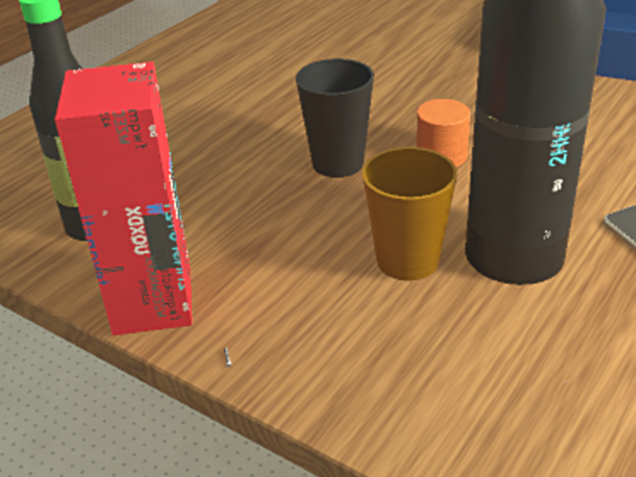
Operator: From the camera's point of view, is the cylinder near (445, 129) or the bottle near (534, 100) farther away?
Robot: The cylinder
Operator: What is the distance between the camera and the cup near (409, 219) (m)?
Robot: 0.690 m
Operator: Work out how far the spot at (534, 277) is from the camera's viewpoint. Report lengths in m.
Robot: 0.727 m
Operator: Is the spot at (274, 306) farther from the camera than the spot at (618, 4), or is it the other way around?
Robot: The spot at (618, 4)
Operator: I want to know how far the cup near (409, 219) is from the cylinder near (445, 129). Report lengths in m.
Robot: 0.192 m
